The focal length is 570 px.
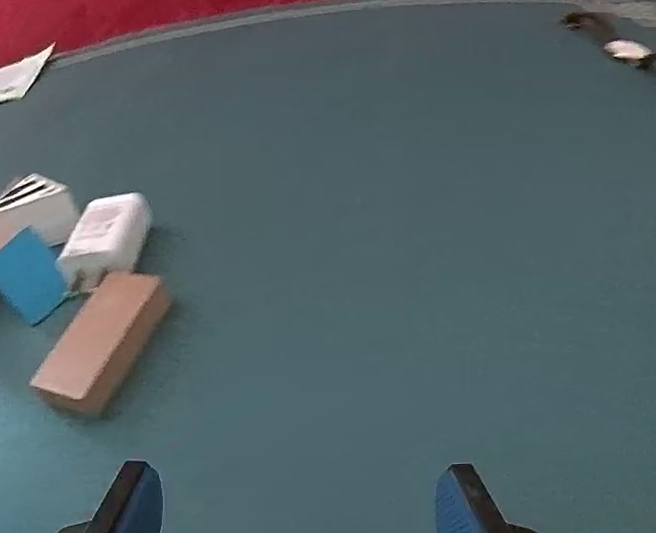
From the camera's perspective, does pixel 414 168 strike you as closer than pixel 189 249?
No

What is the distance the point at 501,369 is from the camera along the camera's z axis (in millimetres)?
179

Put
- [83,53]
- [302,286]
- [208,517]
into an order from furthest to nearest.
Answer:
1. [83,53]
2. [302,286]
3. [208,517]

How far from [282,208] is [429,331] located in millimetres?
99

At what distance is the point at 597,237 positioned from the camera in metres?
0.219

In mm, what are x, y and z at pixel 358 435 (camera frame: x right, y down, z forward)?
(10, 51, 168)

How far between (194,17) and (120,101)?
187mm

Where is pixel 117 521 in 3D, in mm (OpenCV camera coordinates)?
(-36, 43, 86)

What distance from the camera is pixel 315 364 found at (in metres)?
0.192

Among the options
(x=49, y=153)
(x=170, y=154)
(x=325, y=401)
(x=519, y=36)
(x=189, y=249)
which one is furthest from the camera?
(x=519, y=36)

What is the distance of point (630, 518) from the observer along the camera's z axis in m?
0.133

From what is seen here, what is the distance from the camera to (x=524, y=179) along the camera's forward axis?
254 millimetres

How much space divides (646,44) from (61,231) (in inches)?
16.54

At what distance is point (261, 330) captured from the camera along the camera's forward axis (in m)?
0.207

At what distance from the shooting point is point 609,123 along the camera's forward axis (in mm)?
286

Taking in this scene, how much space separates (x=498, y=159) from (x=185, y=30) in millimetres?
364

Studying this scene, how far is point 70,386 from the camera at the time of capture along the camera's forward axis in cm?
18.3

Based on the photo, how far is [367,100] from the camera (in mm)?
333

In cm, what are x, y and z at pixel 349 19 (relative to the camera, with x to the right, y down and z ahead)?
(2.0, -20.8, 45.3)

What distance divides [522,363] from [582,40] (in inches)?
12.16

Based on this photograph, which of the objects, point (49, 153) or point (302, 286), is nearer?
point (302, 286)

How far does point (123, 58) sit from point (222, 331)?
37.7 centimetres

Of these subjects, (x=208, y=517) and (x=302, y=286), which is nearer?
(x=208, y=517)
